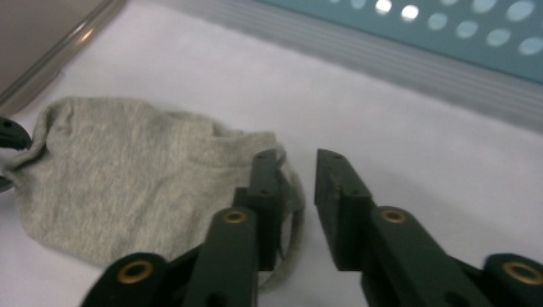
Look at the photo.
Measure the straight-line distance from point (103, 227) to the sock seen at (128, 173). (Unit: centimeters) 2.6 cm
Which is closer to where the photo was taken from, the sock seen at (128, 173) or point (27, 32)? the sock seen at (128, 173)
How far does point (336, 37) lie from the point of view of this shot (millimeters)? 182 mm
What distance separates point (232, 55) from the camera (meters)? 0.185 m
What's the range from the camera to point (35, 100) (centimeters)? 18.6 cm
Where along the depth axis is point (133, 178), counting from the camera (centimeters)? 12.9 cm
